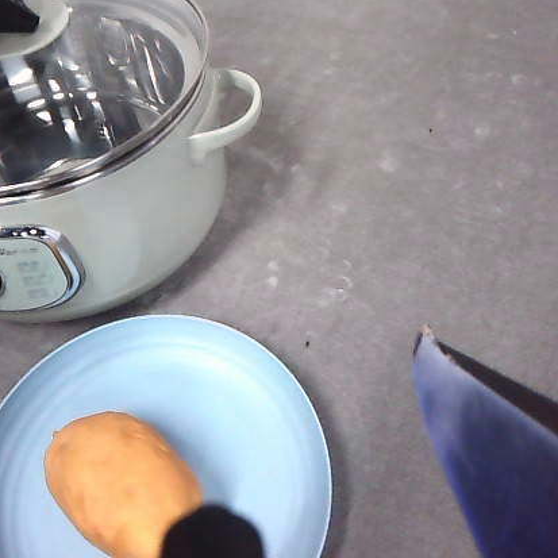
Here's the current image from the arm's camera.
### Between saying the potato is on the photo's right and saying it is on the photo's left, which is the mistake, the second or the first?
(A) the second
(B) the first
(B) the first

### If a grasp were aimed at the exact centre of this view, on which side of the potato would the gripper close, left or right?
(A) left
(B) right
(B) right

